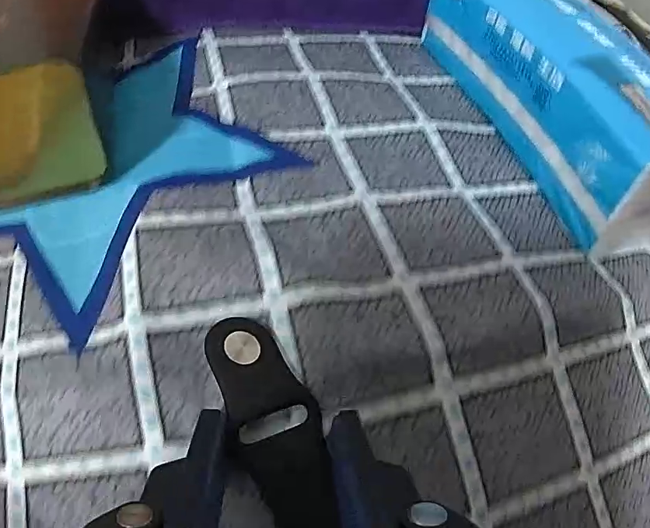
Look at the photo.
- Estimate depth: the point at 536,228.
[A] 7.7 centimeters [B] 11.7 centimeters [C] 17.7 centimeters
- [C]
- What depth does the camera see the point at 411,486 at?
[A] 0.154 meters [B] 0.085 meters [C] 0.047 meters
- [B]
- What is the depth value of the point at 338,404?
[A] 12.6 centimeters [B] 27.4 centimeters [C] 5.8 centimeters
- [A]
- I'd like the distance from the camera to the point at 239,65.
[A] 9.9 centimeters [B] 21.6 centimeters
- [B]
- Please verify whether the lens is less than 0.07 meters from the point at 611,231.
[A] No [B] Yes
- [A]
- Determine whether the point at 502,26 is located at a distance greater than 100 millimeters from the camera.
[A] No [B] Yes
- [B]
